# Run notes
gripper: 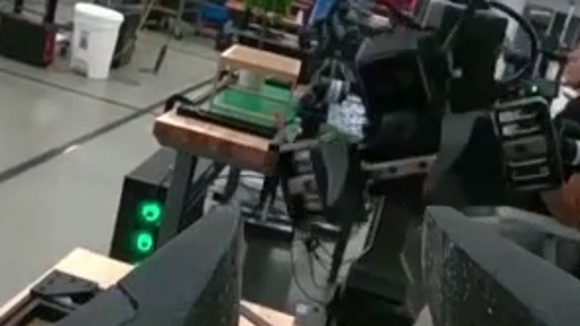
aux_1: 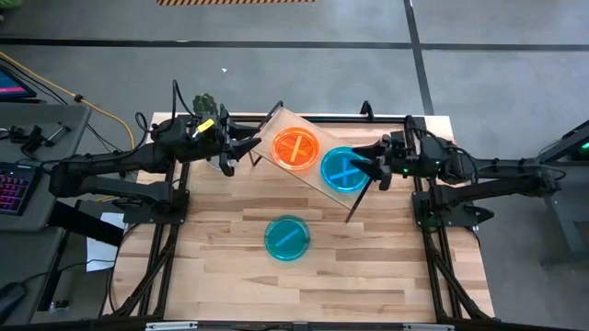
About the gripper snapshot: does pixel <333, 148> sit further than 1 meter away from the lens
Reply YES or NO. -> NO.
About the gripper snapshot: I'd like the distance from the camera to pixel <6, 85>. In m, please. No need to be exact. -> 4.6
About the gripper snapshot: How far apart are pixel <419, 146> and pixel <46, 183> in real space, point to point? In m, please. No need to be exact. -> 3.0
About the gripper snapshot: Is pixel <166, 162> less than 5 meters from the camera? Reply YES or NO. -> YES.
